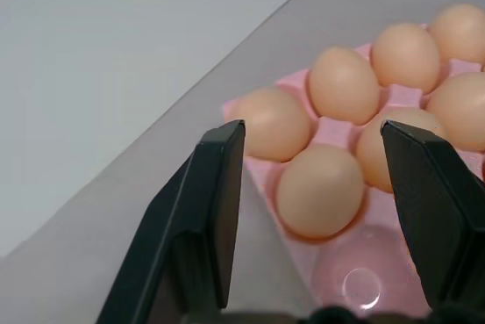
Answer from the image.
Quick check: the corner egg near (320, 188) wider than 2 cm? yes
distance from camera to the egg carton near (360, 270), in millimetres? 147 mm
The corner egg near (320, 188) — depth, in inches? 5.7 in
